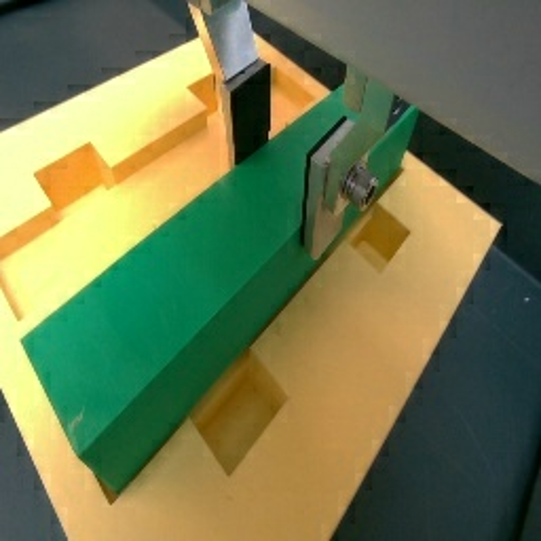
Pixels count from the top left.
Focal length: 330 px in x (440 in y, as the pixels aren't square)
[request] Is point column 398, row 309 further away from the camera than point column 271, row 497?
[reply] yes
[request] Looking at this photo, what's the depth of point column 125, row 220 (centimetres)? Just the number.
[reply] 17.8
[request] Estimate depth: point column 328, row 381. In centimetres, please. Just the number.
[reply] 13.8
